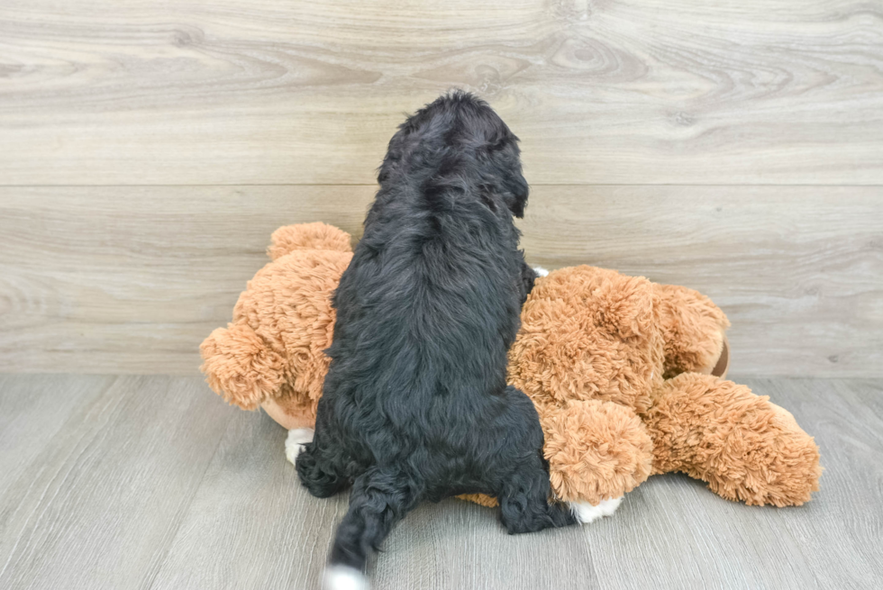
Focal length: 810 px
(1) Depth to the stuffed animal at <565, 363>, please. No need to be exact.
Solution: 58 centimetres.
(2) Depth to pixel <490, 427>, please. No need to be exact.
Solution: 52 centimetres.
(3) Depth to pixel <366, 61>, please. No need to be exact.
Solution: 66 centimetres.
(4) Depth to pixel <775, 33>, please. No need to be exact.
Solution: 65 centimetres.
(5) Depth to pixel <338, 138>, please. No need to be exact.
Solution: 69 centimetres.
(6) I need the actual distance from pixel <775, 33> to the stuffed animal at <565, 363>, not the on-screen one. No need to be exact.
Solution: 33 centimetres.
